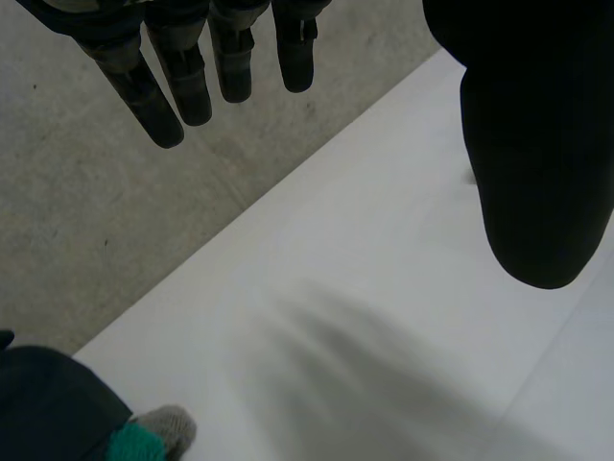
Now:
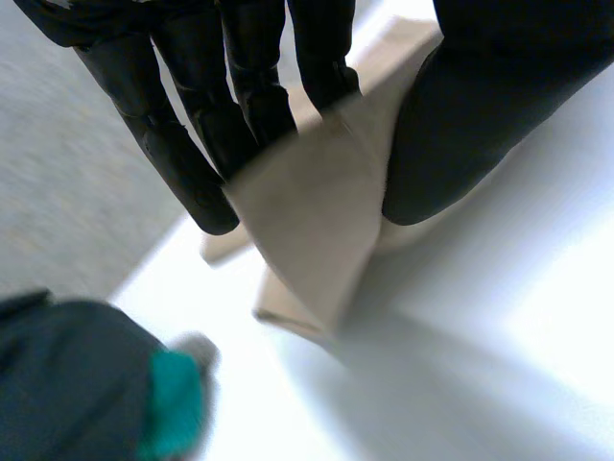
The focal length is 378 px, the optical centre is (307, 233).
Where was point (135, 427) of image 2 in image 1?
out of view
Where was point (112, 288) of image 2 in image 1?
[99, 324]
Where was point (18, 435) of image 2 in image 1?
out of view
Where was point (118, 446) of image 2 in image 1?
out of view
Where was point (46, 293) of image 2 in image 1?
[13, 335]
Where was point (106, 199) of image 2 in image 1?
[110, 229]
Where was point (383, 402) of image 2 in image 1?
out of view
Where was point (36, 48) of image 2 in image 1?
[71, 74]
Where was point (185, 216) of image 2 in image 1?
hidden
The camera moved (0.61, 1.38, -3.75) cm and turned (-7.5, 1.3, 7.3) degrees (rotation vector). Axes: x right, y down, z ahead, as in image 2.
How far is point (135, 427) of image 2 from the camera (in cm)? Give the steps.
Same point in image 1: out of view, so can't triangulate
Depth ≈ 21.4 cm
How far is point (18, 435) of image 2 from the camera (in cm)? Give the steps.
Same point in image 1: out of view, so can't triangulate
Depth ≈ 18.2 cm
